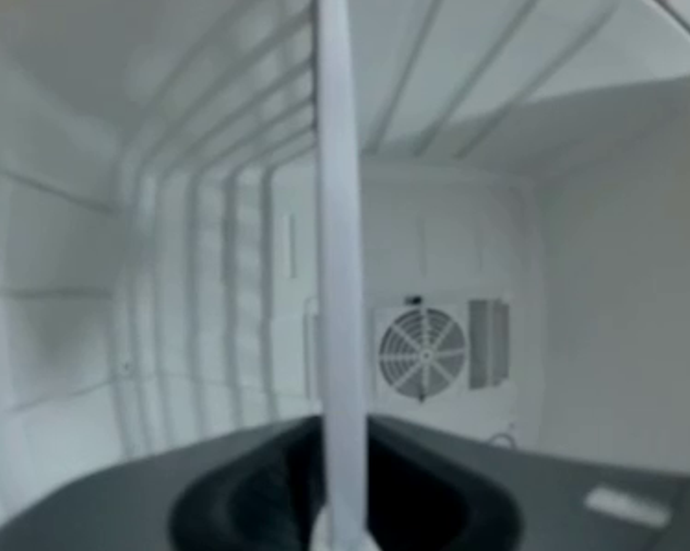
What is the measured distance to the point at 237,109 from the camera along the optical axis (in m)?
0.153

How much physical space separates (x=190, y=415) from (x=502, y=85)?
339 mm

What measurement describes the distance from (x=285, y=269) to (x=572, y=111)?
0.807 feet

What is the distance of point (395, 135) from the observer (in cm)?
19.5

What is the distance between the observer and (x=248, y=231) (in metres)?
0.227

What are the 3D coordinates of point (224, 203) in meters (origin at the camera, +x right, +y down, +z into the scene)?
(-0.105, -0.063, 0.226)

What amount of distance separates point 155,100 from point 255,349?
19.6 cm

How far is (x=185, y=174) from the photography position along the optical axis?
221 mm

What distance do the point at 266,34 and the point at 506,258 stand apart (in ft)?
0.859

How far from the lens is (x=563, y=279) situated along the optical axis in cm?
21.3

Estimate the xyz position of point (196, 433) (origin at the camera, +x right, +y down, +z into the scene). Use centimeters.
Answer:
(-13.3, 14.4, 21.2)

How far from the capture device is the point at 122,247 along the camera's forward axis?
180mm

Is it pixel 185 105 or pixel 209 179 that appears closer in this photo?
pixel 185 105

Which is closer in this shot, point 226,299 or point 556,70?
point 556,70

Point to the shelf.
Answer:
[333, 174]

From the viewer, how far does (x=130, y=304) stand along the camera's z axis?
18.7 centimetres

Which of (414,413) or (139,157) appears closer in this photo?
(139,157)

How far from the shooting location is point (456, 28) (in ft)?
0.323
